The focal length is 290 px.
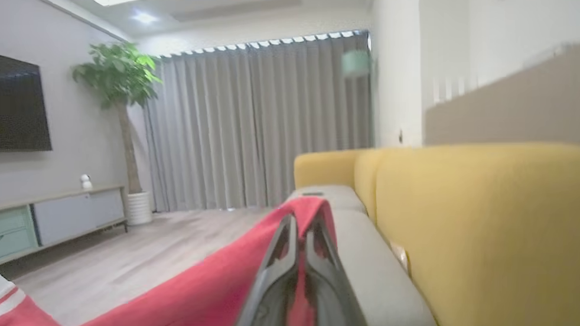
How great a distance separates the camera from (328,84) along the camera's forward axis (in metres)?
3.736

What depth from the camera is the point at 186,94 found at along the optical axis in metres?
3.981

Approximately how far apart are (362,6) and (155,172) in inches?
133.89

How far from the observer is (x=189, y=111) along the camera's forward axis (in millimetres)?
3984

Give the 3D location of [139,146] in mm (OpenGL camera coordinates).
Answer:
(-1955, 204, -3875)

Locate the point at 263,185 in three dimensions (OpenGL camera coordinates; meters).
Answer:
(-0.349, -0.298, -3.886)

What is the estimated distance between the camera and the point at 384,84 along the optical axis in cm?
283.6

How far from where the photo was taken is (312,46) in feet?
12.313

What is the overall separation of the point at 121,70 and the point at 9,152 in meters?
1.238

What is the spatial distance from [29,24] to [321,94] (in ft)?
9.431

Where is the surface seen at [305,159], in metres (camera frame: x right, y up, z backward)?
(0.159, 0.035, -2.968)

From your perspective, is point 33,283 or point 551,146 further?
point 33,283

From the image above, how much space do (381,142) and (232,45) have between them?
222.8cm

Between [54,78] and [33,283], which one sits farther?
[54,78]

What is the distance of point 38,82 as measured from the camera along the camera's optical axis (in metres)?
2.498

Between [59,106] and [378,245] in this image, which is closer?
[378,245]

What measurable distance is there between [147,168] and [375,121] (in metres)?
3.029

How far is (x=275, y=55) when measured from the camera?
381.1cm

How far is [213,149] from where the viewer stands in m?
3.955

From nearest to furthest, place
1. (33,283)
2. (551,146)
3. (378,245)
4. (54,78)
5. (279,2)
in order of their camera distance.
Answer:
(551,146) < (378,245) < (33,283) < (54,78) < (279,2)

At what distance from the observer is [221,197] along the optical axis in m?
3.967

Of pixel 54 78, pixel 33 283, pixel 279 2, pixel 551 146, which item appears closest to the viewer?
pixel 551 146

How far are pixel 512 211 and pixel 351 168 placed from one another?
2361 mm
